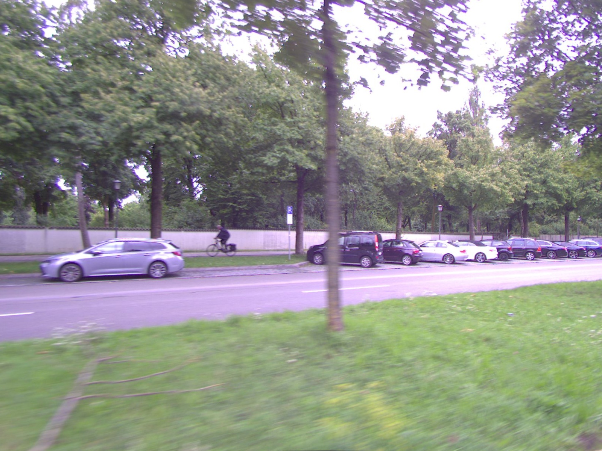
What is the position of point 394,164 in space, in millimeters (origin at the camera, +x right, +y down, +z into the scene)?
(6733, -4251, 26338)

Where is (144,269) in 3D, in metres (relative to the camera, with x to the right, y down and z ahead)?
(-5.83, 1.59, 14.34)

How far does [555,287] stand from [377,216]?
41.4 metres

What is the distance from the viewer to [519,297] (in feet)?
23.3

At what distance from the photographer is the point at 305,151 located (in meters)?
18.7

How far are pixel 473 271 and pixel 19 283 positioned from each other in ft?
52.8

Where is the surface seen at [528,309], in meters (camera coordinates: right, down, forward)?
(3.71, 1.32, 5.80)

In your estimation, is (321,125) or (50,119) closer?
(321,125)

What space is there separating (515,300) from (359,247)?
1295 cm

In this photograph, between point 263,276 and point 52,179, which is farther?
point 52,179

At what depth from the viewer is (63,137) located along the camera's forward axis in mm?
13538

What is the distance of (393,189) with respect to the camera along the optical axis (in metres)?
24.8

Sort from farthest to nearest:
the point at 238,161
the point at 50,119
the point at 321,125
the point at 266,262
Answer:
the point at 238,161 > the point at 266,262 > the point at 50,119 > the point at 321,125

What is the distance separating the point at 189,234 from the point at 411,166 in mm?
17656

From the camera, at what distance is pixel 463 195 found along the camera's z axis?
2938 cm

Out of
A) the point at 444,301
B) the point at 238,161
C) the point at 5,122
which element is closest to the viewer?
the point at 444,301

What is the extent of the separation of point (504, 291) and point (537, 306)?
1928 millimetres

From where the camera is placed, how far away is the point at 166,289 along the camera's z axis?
10.4 m

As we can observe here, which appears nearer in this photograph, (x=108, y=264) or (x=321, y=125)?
(x=321, y=125)

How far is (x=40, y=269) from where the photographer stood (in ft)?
47.5

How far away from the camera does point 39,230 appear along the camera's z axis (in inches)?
1006

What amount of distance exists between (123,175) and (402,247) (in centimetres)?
2086

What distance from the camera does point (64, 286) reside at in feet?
36.4
